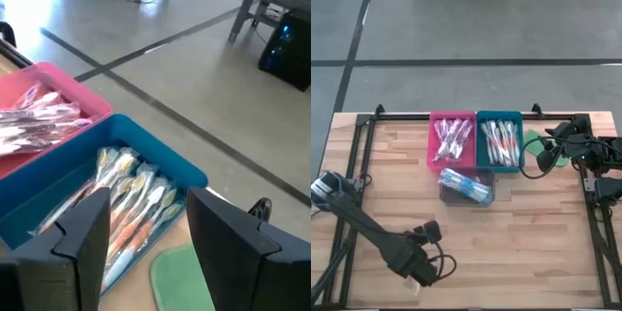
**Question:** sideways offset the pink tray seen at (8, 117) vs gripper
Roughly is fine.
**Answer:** 8 in to the left

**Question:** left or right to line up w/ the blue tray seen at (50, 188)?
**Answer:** left

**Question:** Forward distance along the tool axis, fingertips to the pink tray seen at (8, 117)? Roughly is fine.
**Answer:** 13 in

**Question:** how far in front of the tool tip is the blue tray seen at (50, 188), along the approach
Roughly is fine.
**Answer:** 11 in

